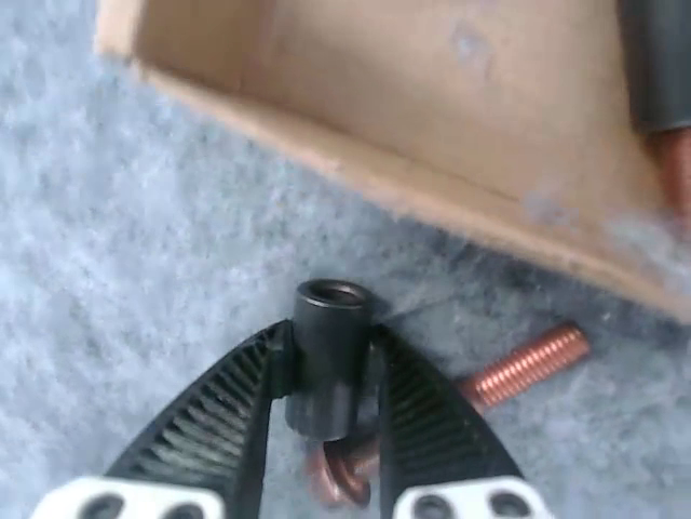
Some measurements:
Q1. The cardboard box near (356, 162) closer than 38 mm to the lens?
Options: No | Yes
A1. No

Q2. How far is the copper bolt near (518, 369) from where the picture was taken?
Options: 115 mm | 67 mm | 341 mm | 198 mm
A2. 115 mm

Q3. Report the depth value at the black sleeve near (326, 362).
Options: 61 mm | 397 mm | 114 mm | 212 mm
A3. 114 mm

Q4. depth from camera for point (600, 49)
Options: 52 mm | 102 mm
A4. 102 mm

